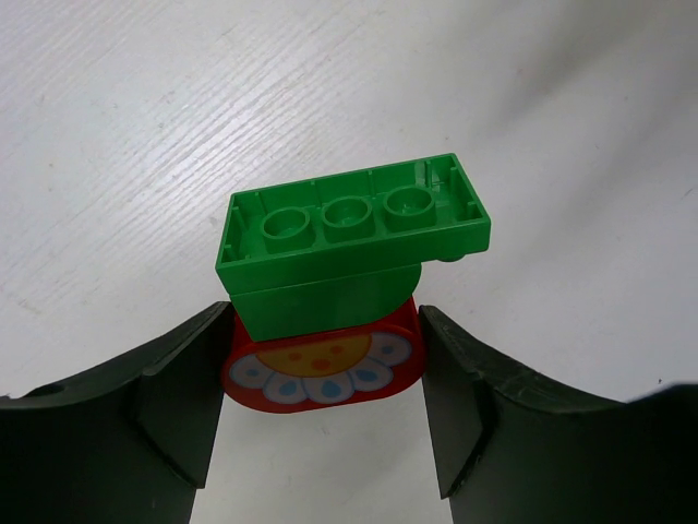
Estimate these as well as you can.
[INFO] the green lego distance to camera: 100 mm
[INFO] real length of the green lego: 64 mm
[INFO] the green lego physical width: 41 mm
